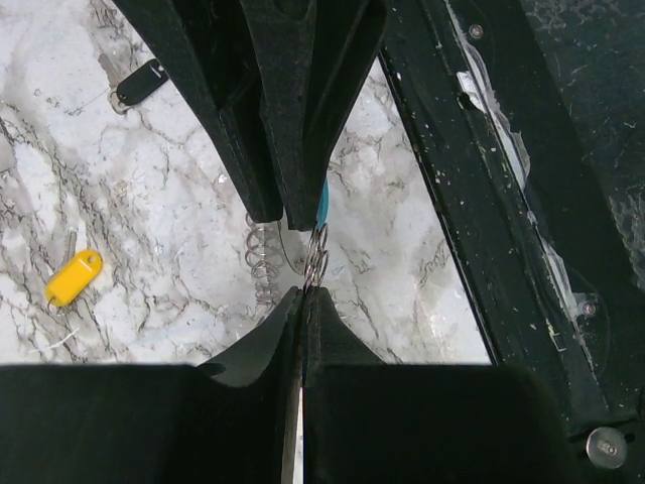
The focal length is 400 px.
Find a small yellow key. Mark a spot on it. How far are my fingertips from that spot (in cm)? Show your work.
Where the fingertips would meet: pixel (307, 296), depth ≈ 14.9 cm
Small yellow key: pixel (82, 269), depth ≈ 29.6 cm
Forward = object depth - fingertip depth = 29.6 - 14.9 = 14.7 cm
Right of the fingertips ≈ -17.7 cm
Down from the fingertips ≈ -0.2 cm
Straight-line distance = √(forward² + right² + down²) = √(14.7² + (-17.7)² + (-0.2)²) = 23.0 cm
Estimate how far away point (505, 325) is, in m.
0.30
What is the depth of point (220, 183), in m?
0.31
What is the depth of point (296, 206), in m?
0.13
